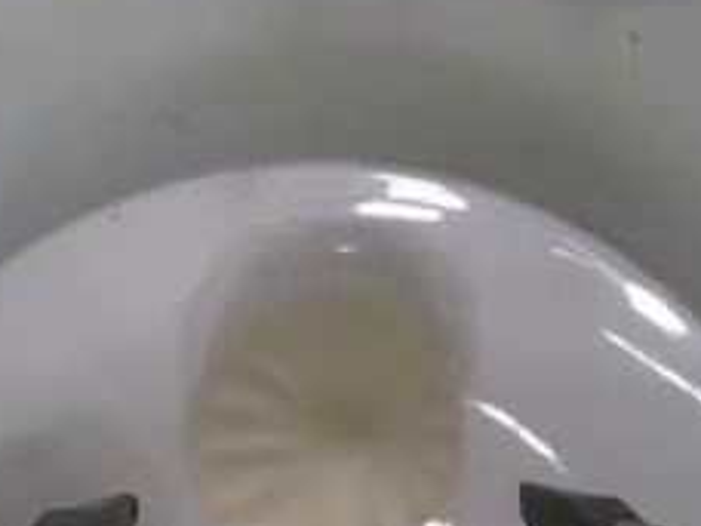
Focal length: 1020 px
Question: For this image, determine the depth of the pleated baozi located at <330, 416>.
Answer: Approximately 31 cm.

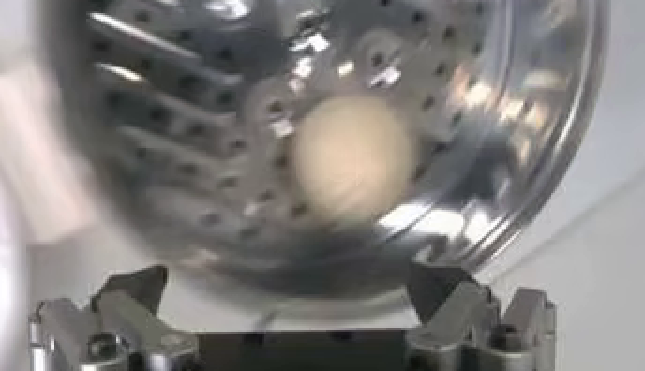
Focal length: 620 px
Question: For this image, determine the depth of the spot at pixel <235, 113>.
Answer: Approximately 34 cm.

